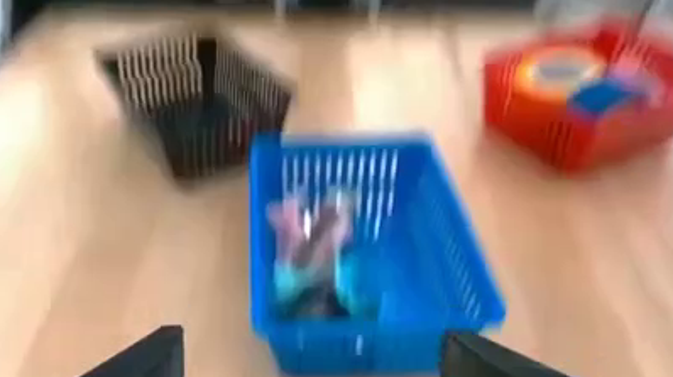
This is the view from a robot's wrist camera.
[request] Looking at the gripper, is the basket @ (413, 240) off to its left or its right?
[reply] Right
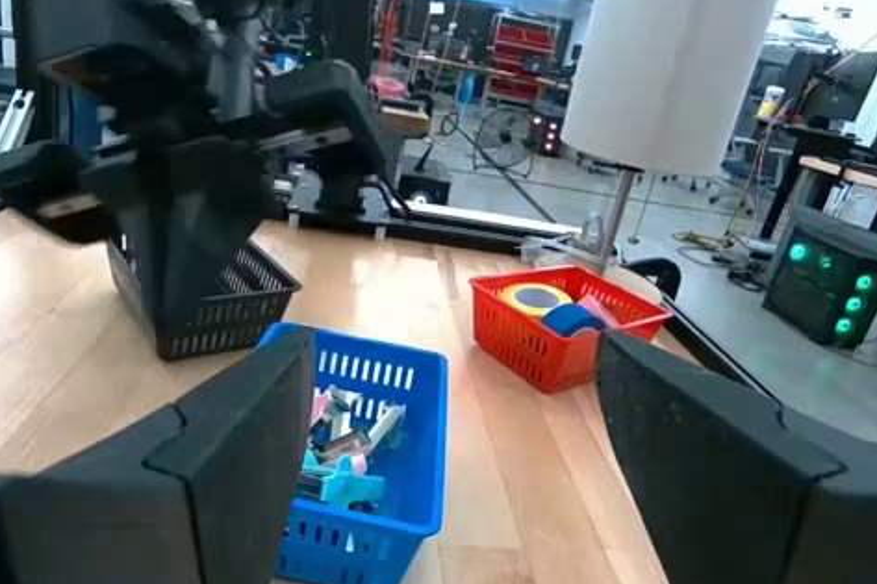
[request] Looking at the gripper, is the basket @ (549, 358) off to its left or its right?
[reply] Right
